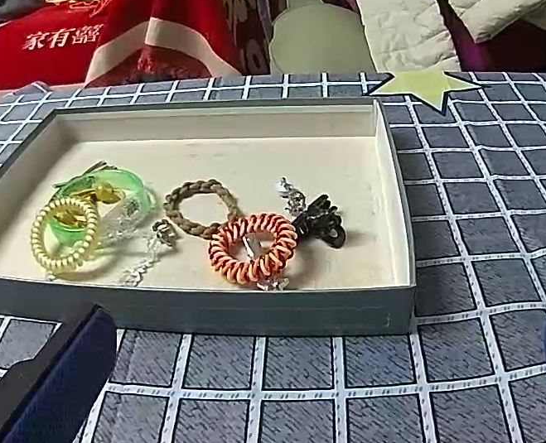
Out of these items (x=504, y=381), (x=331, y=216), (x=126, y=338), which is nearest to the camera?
(x=504, y=381)

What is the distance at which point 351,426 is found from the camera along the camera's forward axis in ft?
0.72

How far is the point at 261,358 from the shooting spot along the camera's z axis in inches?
10.05

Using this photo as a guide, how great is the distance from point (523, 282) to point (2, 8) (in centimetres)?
146.4

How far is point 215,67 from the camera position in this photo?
3.273 feet

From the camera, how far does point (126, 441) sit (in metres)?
0.22

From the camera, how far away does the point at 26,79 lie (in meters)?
1.07

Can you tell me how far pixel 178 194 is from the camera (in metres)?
0.36

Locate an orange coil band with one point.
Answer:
(253, 247)

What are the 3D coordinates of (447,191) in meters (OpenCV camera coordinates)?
(0.125, -0.020, 0.352)

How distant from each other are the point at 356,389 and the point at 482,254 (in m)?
0.12

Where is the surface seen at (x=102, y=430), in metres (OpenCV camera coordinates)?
(-0.084, 0.103, 0.225)

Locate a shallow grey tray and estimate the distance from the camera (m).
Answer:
(177, 305), 0.255 m

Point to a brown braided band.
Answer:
[198, 208]

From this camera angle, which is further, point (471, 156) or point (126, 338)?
point (471, 156)

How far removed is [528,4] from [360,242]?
19.05 inches

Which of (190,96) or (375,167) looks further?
(190,96)

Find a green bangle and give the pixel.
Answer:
(111,194)

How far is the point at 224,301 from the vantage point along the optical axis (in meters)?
0.25

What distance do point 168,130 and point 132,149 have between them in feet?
0.12

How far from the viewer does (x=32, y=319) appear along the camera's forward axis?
283 millimetres

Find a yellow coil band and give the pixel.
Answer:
(70, 239)
